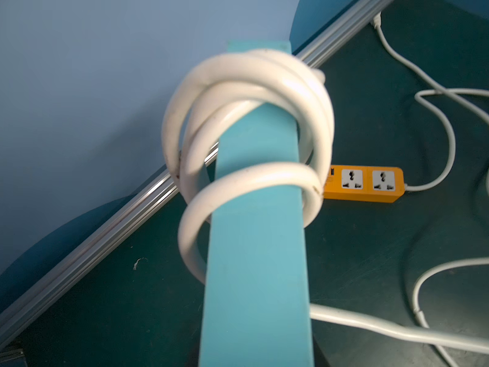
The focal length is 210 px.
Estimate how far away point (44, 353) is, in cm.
37.2
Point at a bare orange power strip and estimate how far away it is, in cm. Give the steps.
Pixel: (354, 182)
Endpoints: (363, 200), (365, 166)
Size in pixels = √((365 − 363)² + (200 − 166)²) = 34 px
Physical size ≈ 5.4 cm
Distance from the camera = focal length × physical size / size in pixels = 210 × 5.4 / 34 = 33.4 cm
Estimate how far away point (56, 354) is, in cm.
36.8
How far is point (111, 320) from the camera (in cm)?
37.1
